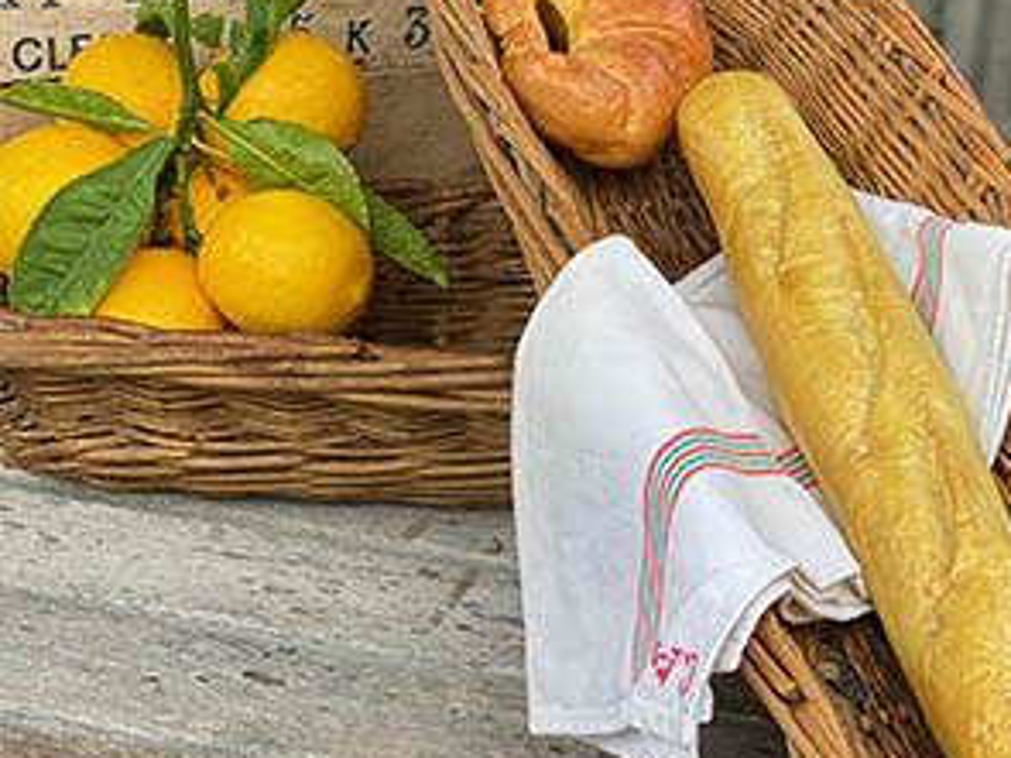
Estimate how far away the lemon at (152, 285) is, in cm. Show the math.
Opposite edges: (98, 307), (225, 327)
Physical span ~ 6.3 cm
Apparent span = sqrt((225 - 98)**2 + (327 - 307)**2) = 129 px
Focal length ~ 2360 px
Distance = focal length * physical span / apparent span = 2360 * 6.3 / 129 = 115.3 cm
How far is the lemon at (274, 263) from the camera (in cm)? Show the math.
Opposite edges: (195, 263), (374, 263)
Physical span ~ 8.6 cm
Apparent span = 374 - 195 = 179 px
Distance = focal length * physical span / apparent span = 2360 * 8.6 / 179 = 113.4 cm
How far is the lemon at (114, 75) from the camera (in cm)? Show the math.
Opposite edges: (71, 60), (178, 117)
Physical span ~ 6.1 cm
Apparent span = sqrt((178 - 71)**2 + (117 - 60)**2) = 121 px
Distance = focal length * physical span / apparent span = 2360 * 6.1 / 121 = 119.0 cm
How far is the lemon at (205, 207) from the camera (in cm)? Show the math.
Opposite edges: (225, 170), (161, 239)
Physical span ~ 4.6 cm
Apparent span = sqrt((225 - 161)**2 + (239 - 170)**2) = 94 px
Distance = focal length * physical span / apparent span = 2360 * 4.6 / 94 = 115.5 cm
